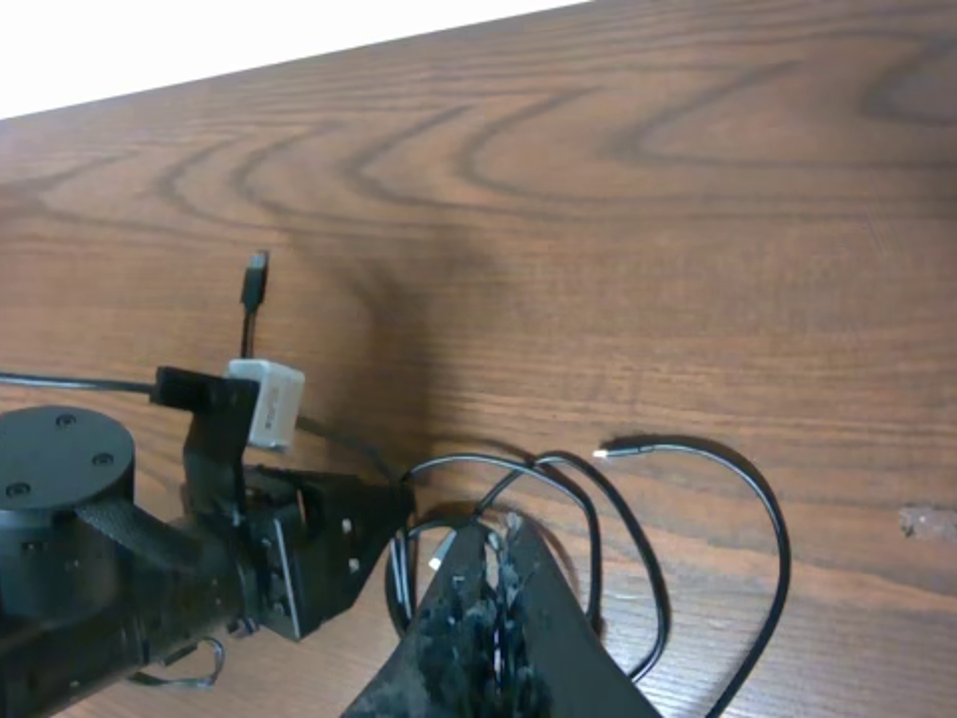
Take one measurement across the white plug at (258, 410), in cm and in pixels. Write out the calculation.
True span ≈ 4.0 cm
Opposite edges: (252, 443), (269, 361)
Apparent span = sqrt((269 - 252)^2 + (443 - 361)^2) = 84 px
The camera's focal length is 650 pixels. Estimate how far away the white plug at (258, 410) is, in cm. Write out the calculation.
Depth = focal length * true span / apparent span = 650 * 4.0 / 84 = 31.0 cm
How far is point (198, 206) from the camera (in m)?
0.54
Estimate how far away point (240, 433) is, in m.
0.31
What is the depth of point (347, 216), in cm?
46.8
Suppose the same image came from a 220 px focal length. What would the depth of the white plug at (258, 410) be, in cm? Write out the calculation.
Depth = focal length * true span / apparent span = 220 * 4.0 / 84 = 10.5 cm
